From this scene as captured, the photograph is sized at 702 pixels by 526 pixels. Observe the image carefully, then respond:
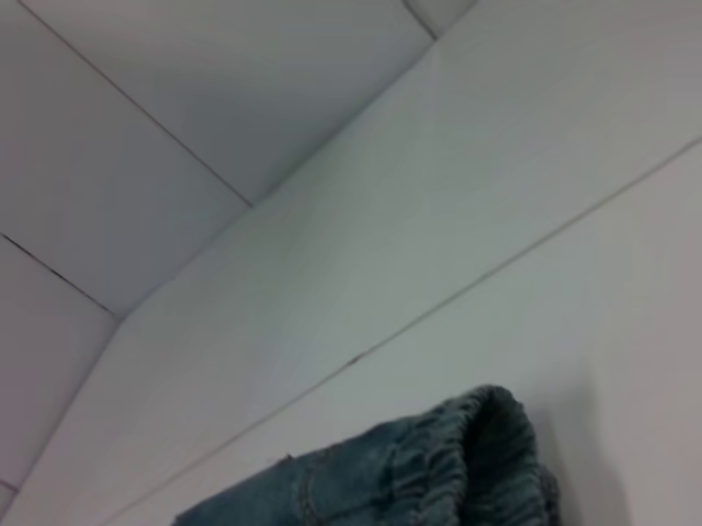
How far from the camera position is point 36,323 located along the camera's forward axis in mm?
1114

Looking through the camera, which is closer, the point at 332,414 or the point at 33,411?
the point at 332,414

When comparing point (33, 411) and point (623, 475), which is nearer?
point (623, 475)

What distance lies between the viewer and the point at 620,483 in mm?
254

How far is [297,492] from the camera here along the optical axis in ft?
1.07

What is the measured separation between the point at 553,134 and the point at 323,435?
0.27 metres

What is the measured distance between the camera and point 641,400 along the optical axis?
27.2cm

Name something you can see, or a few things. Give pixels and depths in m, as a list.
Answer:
- gathered waist (461,466): 0.262 m

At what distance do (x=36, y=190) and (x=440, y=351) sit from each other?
35.03 inches

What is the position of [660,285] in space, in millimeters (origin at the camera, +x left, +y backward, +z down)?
(-139, -307, 10)

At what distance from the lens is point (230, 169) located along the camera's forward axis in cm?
102.2

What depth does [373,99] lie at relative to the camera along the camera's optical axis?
0.94m

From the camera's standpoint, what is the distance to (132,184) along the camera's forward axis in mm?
1054

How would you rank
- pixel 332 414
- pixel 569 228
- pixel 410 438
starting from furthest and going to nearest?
pixel 332 414, pixel 569 228, pixel 410 438

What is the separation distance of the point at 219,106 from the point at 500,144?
0.54 meters

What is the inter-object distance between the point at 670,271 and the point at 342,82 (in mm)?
686

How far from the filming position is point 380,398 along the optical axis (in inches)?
16.54

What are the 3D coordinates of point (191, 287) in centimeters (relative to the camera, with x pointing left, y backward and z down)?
(25.4, -101.9, 3.5)
